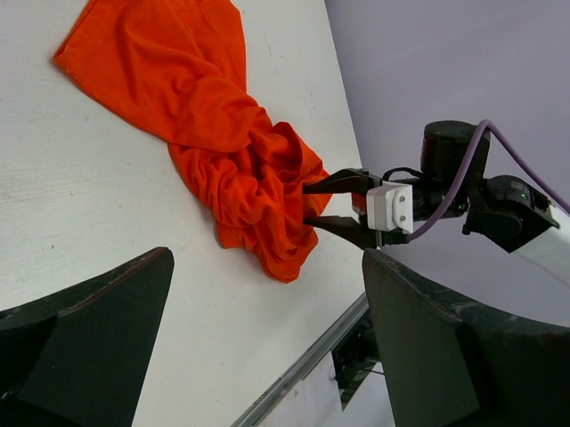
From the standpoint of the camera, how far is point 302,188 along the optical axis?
1.522 feet

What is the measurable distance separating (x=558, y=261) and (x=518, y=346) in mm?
450

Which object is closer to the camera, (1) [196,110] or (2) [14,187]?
(2) [14,187]

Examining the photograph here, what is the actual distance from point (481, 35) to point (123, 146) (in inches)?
28.65

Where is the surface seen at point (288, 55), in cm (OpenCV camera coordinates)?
(1.7, -28.4, 61.2)

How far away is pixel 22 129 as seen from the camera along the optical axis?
0.270 m

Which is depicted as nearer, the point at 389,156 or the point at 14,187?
the point at 14,187

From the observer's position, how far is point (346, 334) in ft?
2.038

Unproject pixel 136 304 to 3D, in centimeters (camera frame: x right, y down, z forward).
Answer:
(-4.7, 2.9, 11.5)

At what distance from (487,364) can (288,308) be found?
0.463m

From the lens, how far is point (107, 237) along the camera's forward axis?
0.311 metres

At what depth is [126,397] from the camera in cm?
10.8

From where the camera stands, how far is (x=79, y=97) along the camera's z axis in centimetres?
30.8

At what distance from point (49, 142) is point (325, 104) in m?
0.530

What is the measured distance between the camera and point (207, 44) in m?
0.425

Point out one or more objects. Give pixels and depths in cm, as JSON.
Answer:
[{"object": "rail", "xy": [312, 360], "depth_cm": 53.4}, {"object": "t-shirt", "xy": [223, 133], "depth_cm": 39.9}]

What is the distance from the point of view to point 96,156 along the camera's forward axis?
0.314 meters

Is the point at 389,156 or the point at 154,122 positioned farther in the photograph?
the point at 389,156
